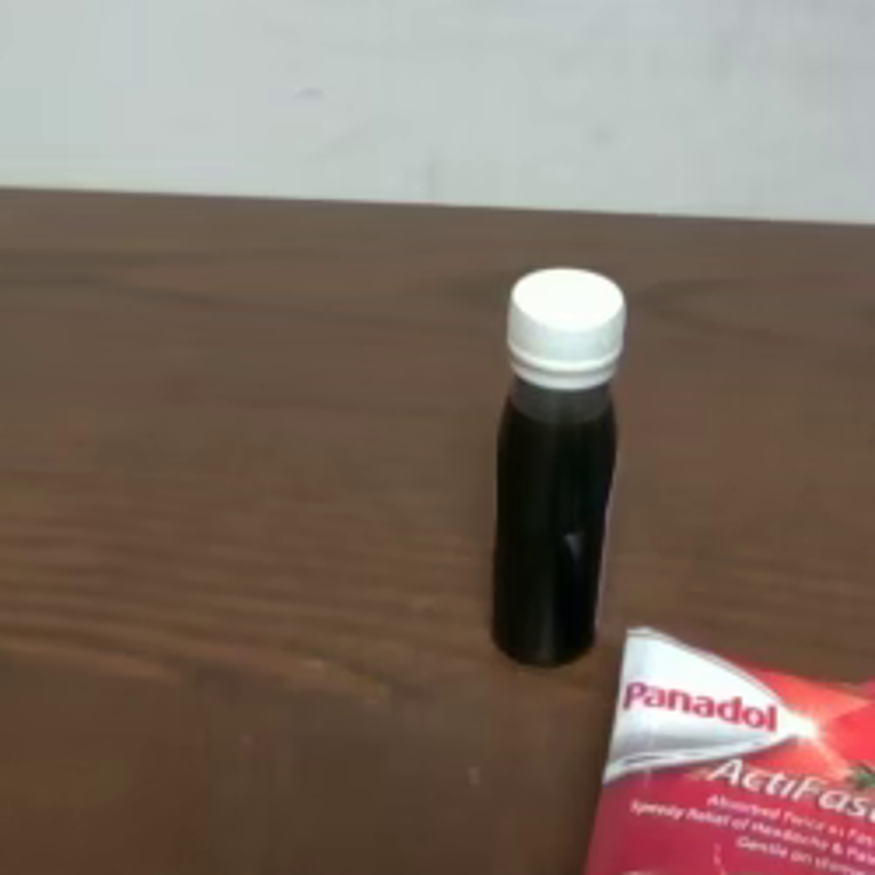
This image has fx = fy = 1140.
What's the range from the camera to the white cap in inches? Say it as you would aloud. eleven inches
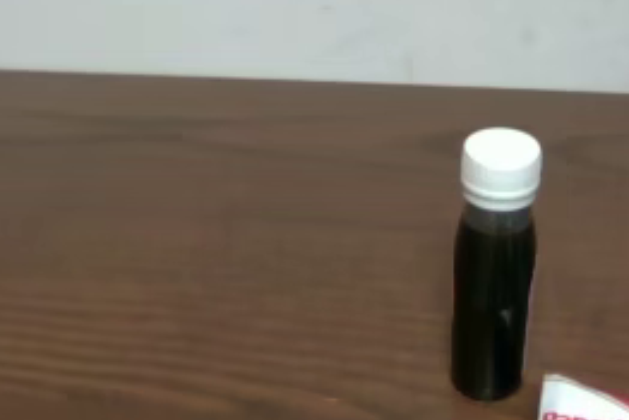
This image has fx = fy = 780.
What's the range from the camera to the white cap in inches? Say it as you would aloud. eleven inches
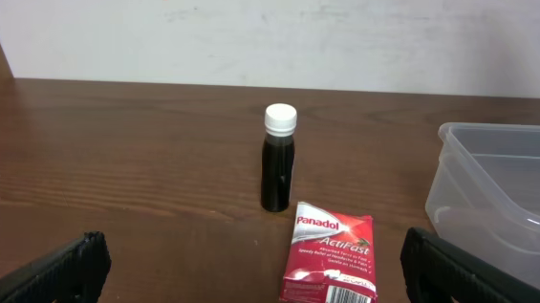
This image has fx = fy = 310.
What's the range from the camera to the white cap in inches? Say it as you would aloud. eleven inches
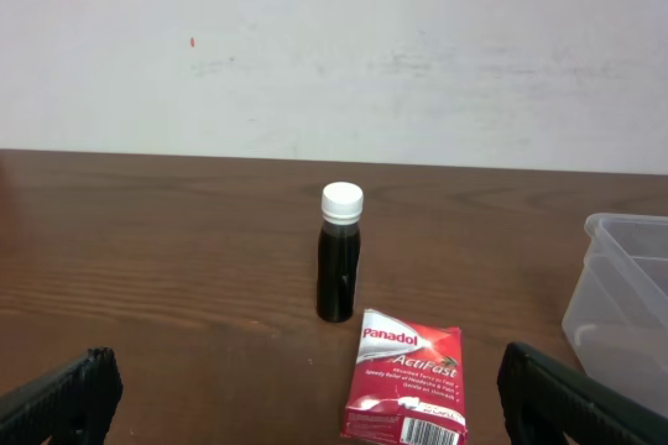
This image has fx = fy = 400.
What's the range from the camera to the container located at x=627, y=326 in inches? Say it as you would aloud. ten inches
